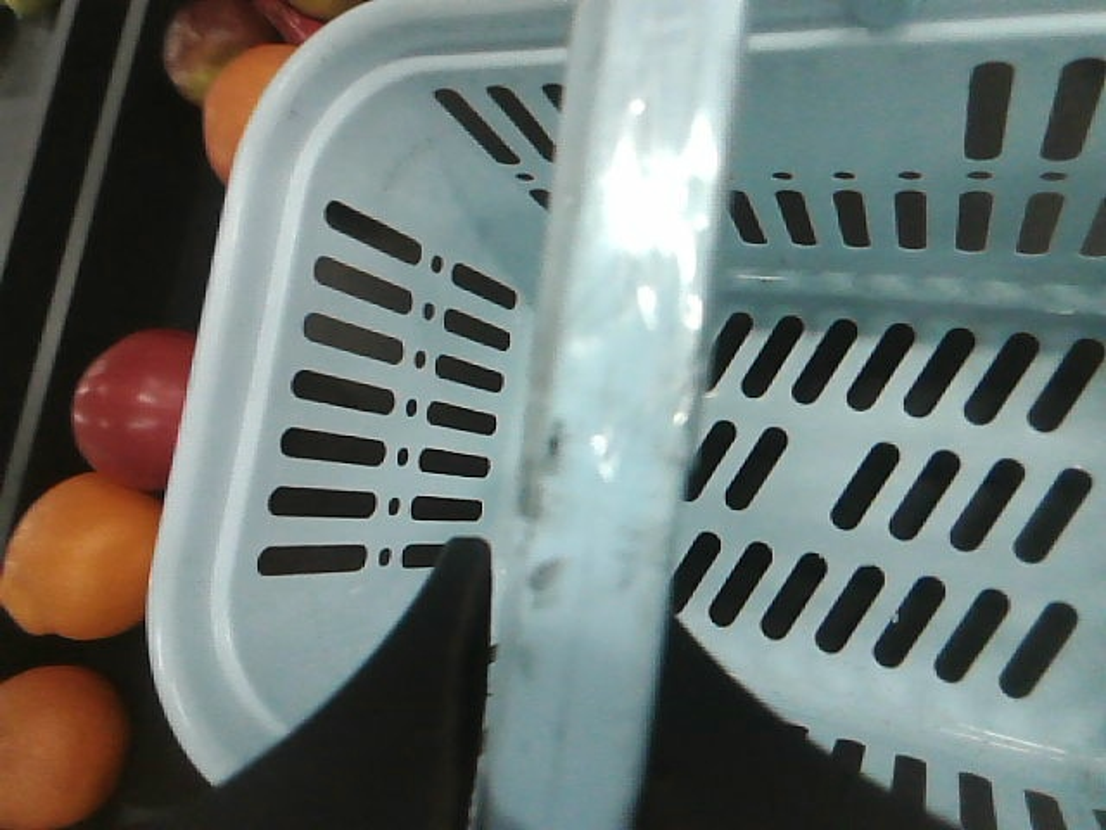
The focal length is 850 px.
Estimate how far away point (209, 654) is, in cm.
21.1
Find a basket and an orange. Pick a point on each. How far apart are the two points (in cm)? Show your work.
Basket: at (889, 561), depth ≈ 28.1 cm
Orange: at (75, 578), depth ≈ 46.8 cm
Difference across the image ≈ 36.8 cm
Depth difference = 46.8 - 28.1 = 18.7 cm
Straight-line distance = sqrt(difference across the image^2 + depth difference^2) = sqrt(36.8^2 + 18.7^2) = 41.3 cm
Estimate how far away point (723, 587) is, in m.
0.305
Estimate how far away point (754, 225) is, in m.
0.276
